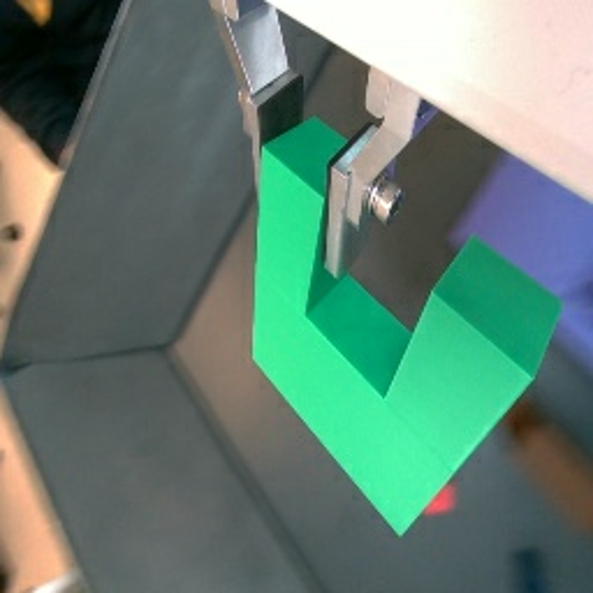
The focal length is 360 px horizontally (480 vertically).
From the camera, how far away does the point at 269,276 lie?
0.158 meters

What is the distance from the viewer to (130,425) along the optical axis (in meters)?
0.509

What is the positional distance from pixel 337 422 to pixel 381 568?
13.32 inches

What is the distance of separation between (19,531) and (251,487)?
1016mm

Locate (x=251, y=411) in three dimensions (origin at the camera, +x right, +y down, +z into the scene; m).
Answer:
(-0.054, 0.120, 0.502)

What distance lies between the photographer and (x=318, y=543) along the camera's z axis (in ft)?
1.500

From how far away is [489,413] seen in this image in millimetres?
106

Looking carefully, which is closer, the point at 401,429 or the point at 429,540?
the point at 401,429

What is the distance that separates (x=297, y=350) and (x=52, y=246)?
451 millimetres

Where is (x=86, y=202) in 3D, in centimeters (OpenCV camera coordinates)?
(-26.4, -9.1, 46.7)

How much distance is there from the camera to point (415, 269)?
0.413m

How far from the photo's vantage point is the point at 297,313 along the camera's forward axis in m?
0.154

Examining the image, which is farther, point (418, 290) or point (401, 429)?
point (418, 290)

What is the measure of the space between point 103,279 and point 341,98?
0.372 metres

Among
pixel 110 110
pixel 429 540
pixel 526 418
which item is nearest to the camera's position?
pixel 526 418

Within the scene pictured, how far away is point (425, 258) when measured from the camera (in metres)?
0.409

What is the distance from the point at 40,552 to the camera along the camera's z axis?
103.1 cm

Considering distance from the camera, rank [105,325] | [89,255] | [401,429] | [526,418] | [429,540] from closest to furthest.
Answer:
[401,429], [526,418], [429,540], [89,255], [105,325]

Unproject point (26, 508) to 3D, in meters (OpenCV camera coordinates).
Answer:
(-0.788, 0.477, 1.071)

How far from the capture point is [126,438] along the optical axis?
1.641 ft

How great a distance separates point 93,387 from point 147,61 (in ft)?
1.135

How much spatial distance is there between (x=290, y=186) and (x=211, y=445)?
17.43 inches

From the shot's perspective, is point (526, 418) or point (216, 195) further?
point (216, 195)
